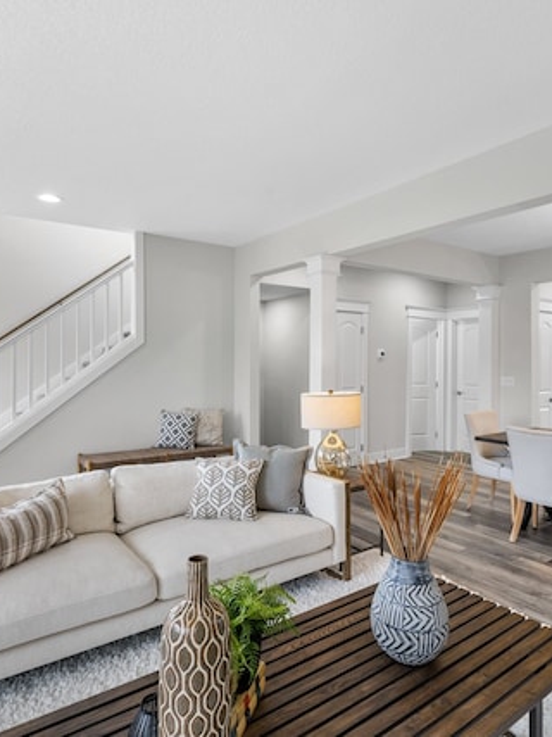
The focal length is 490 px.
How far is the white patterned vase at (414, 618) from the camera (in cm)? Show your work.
Endpoints: (409, 561), (409, 666)
Real span ≈ 31.5 cm
Apparent span = 666 - 561 = 105 px
Depth = focal length · real span / apparent span = 490 · 31.5 / 105 = 147.0 cm
